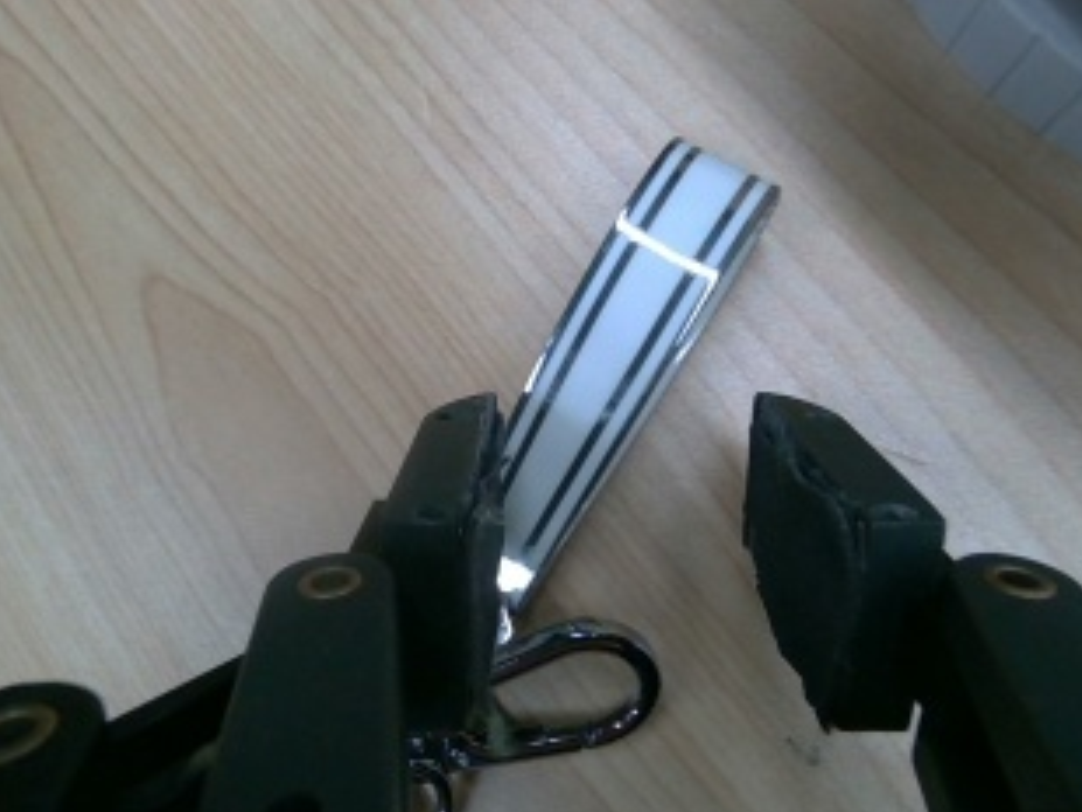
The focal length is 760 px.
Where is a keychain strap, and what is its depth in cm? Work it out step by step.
Position in the image: (635, 330)
Edge pixels: (550, 342), (652, 404)
Size in pixels = √((652 − 550)² + (404 − 342)²) = 119 px
Actual size ≈ 1.6 cm
Depth = focal length × actual size / size in pixels = 760 × 1.6 / 119 = 10.2 cm
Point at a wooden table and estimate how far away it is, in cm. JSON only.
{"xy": [89, 313], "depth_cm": 13.3}
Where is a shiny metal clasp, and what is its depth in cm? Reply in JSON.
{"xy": [572, 687], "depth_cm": 11.5}
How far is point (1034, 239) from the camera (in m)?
0.119
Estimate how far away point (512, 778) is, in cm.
11.5
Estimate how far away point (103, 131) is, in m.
0.138
